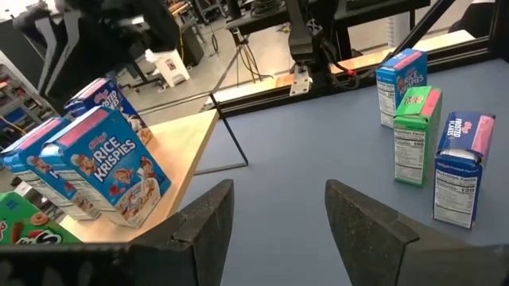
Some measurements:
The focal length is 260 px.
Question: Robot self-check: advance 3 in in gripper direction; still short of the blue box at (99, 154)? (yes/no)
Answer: yes

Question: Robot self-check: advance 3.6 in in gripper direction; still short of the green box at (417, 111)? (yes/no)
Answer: yes

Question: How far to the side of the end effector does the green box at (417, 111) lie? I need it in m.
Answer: right 0.183

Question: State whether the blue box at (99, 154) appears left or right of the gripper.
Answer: left

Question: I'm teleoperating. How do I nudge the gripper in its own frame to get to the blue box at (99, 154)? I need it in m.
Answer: left 0.176, down 0.046, forward 0.153

